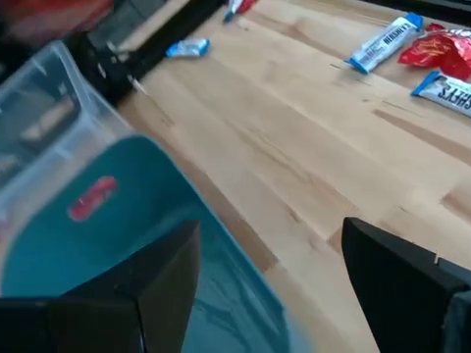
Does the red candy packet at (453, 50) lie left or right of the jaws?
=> Right for the red candy packet at (453, 50).
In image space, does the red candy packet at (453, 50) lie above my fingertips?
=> Yes.
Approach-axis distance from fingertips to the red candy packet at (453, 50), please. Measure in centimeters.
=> Approx. 24.4 cm.
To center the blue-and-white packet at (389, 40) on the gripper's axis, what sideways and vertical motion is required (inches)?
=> It's 6.0 in to the right and 2.9 in up in the gripper's frame.
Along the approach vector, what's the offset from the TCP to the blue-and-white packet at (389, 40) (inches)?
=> 11.7 in from the fingertips.
